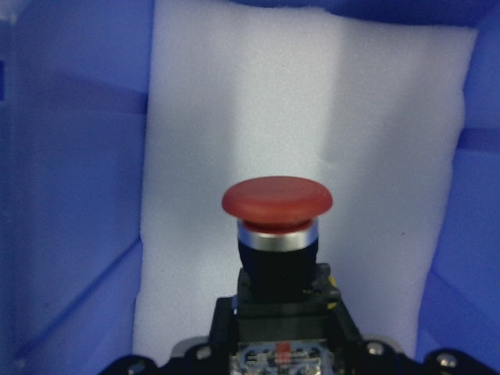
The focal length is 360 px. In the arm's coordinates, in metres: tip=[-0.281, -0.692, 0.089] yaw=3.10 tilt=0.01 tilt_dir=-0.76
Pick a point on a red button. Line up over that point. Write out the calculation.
Red button: at (275, 202)
Where the gripper would land: (278, 318)
Gap right in the picture ≈ -0.001 m
Gap up in the picture ≈ 0.055 m
Picture right, in the arm's axes = (cos(yaw), sin(yaw)) = (cos(3.10), sin(3.10)) = (-0.999, 0.042)
Picture up, in the arm's axes = (-sin(yaw), cos(yaw)) = (-0.042, -0.999)
Move = gap right · picture right + gap up · picture up = -0.001 · (-0.999, 0.042) + 0.055 · (-0.042, -0.999) = (-0.001, -0.055) m
Target = tip + move = (-0.281, -0.692) + (-0.001, -0.055) = (-0.282, -0.747) m
Distance to move = √((-0.001)² + (-0.055)²) = 0.055 m
Lined up before the move (within 0.02 m)? 0.055 ≥ 0.02, so no
